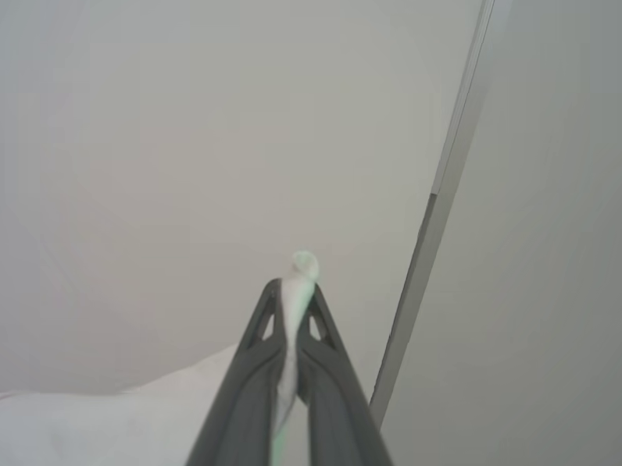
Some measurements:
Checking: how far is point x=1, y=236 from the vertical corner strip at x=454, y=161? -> about 44.9 cm
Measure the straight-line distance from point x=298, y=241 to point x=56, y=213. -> about 23.6 cm
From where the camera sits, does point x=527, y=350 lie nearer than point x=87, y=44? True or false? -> false
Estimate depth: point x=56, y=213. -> about 35.9 cm
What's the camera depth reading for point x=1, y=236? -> about 36.6 cm
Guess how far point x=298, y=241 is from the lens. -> about 35.8 cm
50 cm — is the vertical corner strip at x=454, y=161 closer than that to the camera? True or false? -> true
